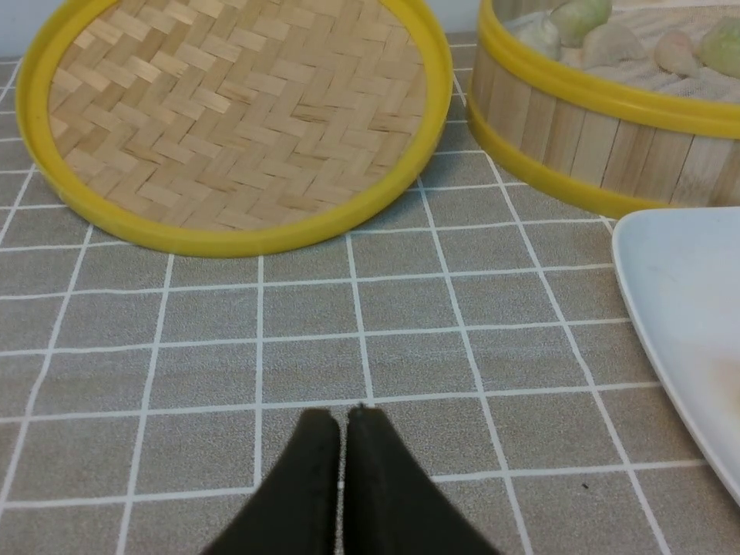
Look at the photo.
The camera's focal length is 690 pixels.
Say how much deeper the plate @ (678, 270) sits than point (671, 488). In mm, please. 81
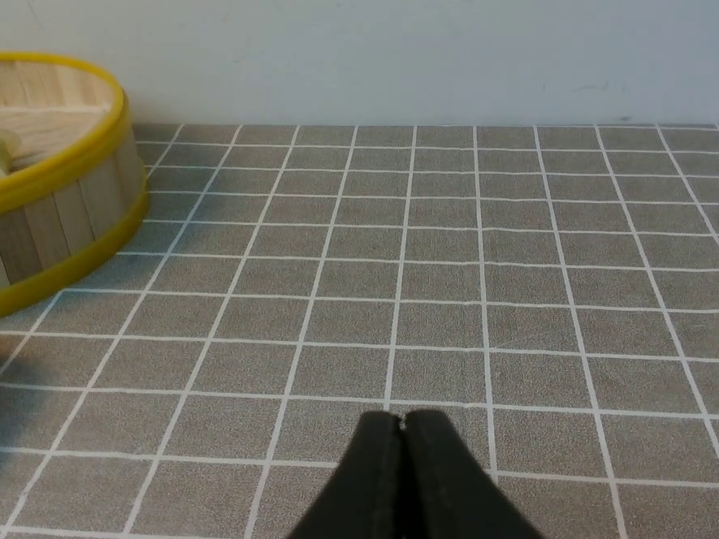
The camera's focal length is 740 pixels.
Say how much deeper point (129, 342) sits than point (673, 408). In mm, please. 55
